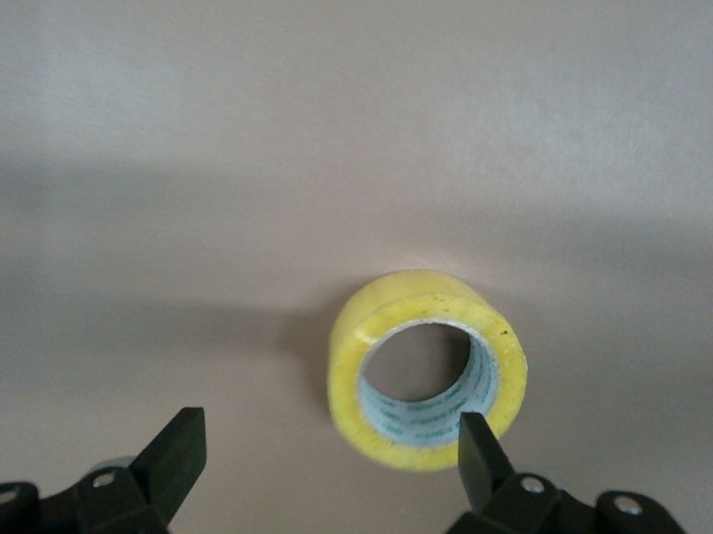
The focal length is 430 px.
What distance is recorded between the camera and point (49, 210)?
0.248m

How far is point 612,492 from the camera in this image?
0.334 ft

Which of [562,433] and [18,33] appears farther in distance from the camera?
[562,433]

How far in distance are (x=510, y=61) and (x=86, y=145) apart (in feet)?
0.796

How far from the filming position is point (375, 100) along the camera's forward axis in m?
0.242

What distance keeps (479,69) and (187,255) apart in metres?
0.200

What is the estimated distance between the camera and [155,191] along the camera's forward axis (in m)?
0.248

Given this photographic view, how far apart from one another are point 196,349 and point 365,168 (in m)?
0.155

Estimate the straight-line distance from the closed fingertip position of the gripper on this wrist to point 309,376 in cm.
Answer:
12.0

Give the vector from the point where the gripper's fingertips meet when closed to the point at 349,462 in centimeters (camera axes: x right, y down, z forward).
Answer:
(0.3, 7.1, 13.6)

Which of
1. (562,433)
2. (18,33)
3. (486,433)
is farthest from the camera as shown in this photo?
(562,433)

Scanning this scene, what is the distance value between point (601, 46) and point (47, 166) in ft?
1.048

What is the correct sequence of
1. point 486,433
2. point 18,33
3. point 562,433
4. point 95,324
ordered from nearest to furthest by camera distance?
point 486,433, point 18,33, point 95,324, point 562,433

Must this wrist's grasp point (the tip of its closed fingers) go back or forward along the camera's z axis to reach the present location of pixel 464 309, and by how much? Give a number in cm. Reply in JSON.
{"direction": "forward", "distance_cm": 6.2}

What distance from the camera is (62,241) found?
0.253 m

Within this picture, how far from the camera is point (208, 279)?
263 mm

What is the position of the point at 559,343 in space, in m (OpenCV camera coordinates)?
(0.132, 0.047, 0.285)

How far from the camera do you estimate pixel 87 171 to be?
24.4 centimetres

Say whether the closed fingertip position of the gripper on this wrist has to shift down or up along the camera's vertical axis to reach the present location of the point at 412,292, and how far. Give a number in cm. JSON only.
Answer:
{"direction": "up", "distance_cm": 5.1}

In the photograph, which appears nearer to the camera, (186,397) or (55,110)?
(55,110)

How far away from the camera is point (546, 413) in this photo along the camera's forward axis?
0.298 meters

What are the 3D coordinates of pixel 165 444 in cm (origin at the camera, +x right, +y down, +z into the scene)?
(-5.6, 5.0, 12.4)

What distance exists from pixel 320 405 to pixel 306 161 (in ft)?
0.517

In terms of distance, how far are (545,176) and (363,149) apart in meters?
0.110

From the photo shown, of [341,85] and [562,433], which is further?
[562,433]

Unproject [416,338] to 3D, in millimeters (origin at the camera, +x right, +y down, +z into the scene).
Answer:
(36, 43, 279)

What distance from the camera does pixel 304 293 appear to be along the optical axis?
0.268 meters
